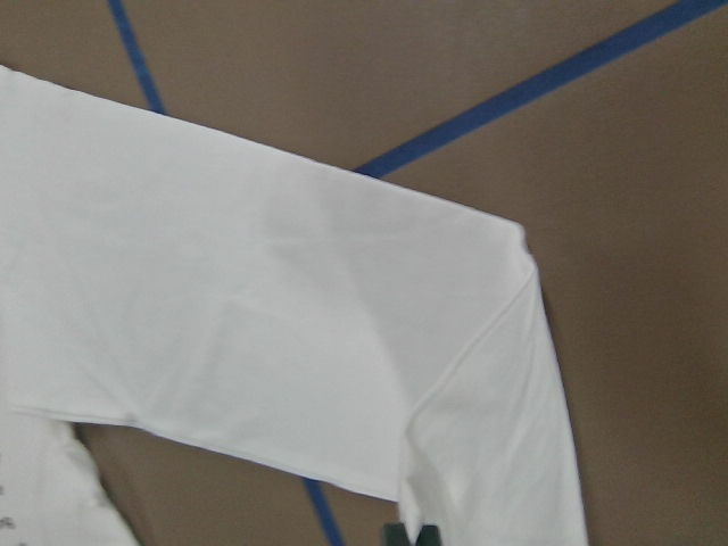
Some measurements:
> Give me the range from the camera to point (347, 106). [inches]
10in
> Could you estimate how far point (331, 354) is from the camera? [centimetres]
28cm
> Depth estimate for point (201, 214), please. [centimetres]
30cm
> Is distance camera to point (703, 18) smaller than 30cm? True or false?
true
